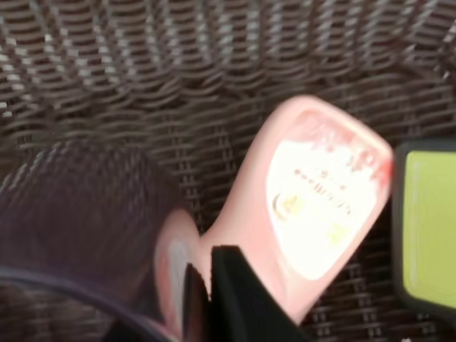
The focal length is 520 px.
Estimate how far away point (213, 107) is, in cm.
25.2
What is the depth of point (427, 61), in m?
0.255
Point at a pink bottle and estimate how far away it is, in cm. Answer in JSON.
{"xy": [309, 194], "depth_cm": 19.0}
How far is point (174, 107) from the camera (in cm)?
25.4
